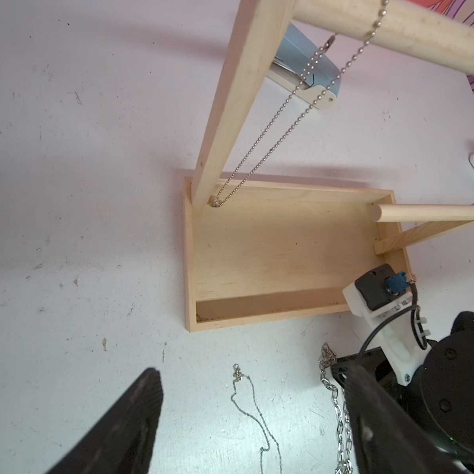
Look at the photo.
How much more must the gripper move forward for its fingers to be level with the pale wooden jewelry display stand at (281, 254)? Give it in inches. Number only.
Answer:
9.1
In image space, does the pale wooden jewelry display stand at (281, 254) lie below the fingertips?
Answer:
no
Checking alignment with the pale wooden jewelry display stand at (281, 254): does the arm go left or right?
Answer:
right
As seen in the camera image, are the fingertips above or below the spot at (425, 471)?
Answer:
above
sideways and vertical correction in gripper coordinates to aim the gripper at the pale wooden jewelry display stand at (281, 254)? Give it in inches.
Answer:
1.5 right / 3.6 down
